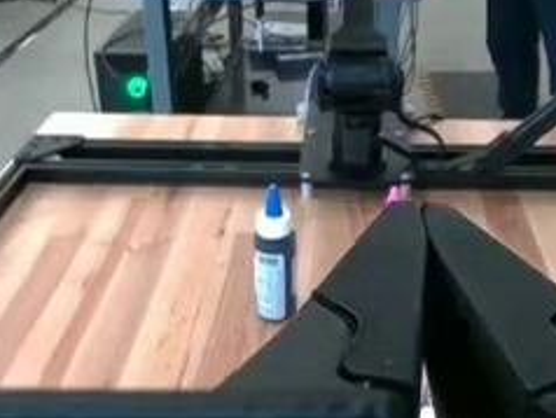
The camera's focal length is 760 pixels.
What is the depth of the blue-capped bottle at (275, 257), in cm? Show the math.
Real span ~ 11.1 cm
Endpoints: (275, 187), (275, 321)
Span in pixels = 321 - 187 = 134 px
Distance from the camera = focal length * real span / span in pixels = 760 * 11.1 / 134 = 63.0 cm
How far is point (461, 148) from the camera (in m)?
0.869
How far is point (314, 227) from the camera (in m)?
0.751
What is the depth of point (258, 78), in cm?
247.5
